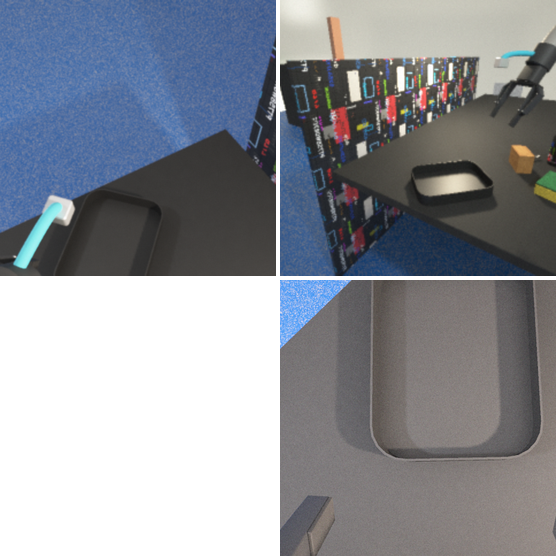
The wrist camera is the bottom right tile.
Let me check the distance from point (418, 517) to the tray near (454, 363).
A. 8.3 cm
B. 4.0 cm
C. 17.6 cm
C.
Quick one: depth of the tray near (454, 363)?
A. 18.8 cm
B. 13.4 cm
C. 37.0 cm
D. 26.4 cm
C.
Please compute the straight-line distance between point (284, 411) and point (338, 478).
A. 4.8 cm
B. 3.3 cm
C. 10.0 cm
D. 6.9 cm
C.
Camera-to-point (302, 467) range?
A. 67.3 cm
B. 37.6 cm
B.
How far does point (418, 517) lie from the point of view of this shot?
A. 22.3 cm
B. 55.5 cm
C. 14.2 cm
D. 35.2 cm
D.
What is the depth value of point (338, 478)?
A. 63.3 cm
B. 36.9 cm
B.
